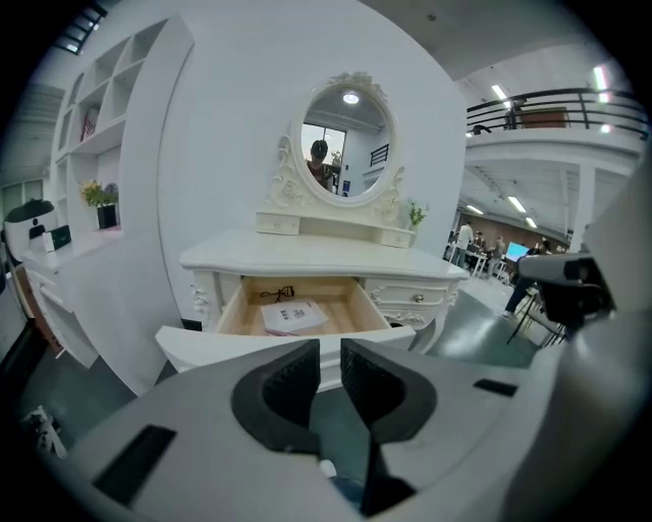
the point at column 429, row 251 depth value - 0.964 metres
the point at column 452, row 256 depth value - 4.409 metres
the point at column 297, row 264 depth value - 0.358 metres
the point at column 280, row 237 depth value - 0.572 metres
the point at column 236, row 202 depth value - 0.642 metres
the point at column 465, row 250 depth value - 4.024 metres
distance camera to the point at column 430, row 293 - 0.477 metres
